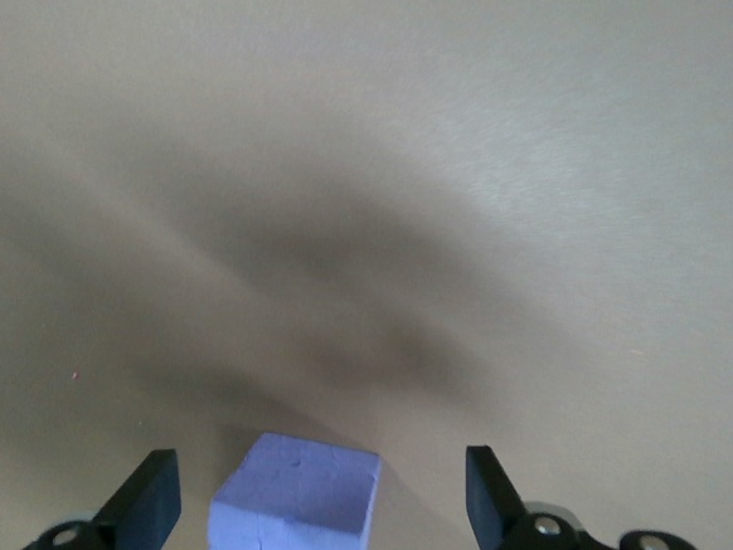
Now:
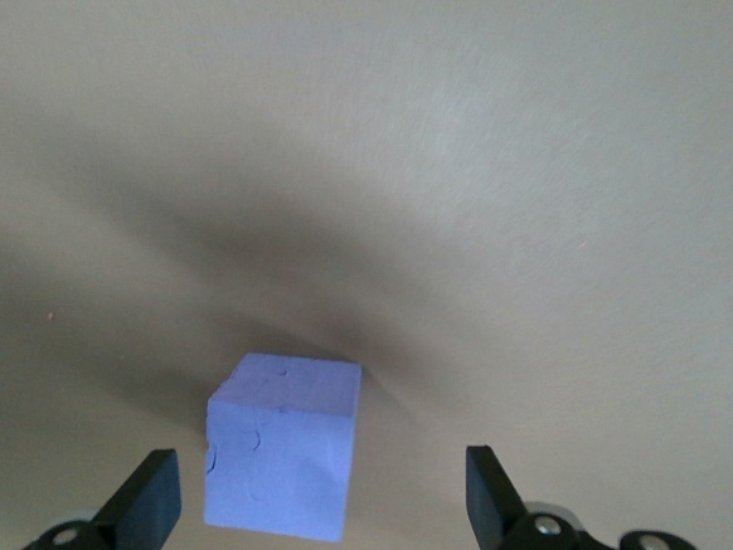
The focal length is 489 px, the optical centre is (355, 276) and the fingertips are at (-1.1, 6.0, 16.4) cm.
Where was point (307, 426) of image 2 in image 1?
[312, 540]
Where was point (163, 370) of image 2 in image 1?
[178, 440]
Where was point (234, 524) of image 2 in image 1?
out of view
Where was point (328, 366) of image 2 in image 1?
[345, 458]
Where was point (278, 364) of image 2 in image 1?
[293, 450]
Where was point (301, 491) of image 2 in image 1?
out of view
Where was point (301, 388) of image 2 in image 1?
[312, 487]
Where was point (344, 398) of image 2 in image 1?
[357, 505]
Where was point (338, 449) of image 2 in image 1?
out of view
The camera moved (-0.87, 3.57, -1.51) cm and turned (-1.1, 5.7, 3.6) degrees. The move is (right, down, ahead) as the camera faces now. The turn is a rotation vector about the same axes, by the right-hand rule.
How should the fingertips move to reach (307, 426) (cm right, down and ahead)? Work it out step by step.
In image 1: (312, 540)
Lens distortion: small
Corrected for the turn = (312, 540) rotated by (1.1, -5.7, -3.6) degrees = (280, 535)
Parallax in y = 535 - 426 = 109 px
Pixels from centre = 535 - 276 = 259 px
Depth = (focal length · move down - pixels from centre · move ahead) / parallax = (489 · 3.57 - 259 · (-1.51)) / 109 = (1745.73 - (-391.09)) / 109 = 2136.82 / 109 = 19.6 cm
Right of the camera = (x - centre x) · depth / focal length = (307 - 355) · 19.6 / 489 = -1.9 cm
Down from the camera = (y - centre y) · depth / focal length = (426 - 276) · 19.6 / 489 = 6.0 cm
From the fingertips = (right, down, depth) - fingertips = (-1.9, 6.0, 19.6) - (-1.1, 6.0, 16.4) = (-0.8, 0.0, 3.2) cm
Between the fingers? no
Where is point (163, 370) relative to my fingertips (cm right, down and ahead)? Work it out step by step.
In image 1: (178, 440)
Lens distortion: small
Corrected for the turn = (178, 440) rotated by (1.1, -5.7, -3.6) degrees = (133, 449)
Parallax in y = 449 - 370 = 79 px
Pixels from centre = 449 - 276 = 173 px
Depth = (focal length · move down - pixels from centre · move ahead) / parallax = (489 · 3.57 - 173 · (-1.51)) / 79 = (1745.73 - (-261.23)) / 79 = 2006.96 / 79 = 25.4 cm
Right of the camera = (x - centre x) · depth / focal length = (163 - 355) · 25.4 / 489 = -10.0 cm
Down from the camera = (y - centre y) · depth / focal length = (370 - 276) · 25.4 / 489 = 4.9 cm
From the fingertips = (right, down, depth) - fingertips = (-10.0, 4.9, 25.4) - (-1.1, 6.0, 16.4) = (-8.9, -1.1, 9.0) cm
Between the fingers? no
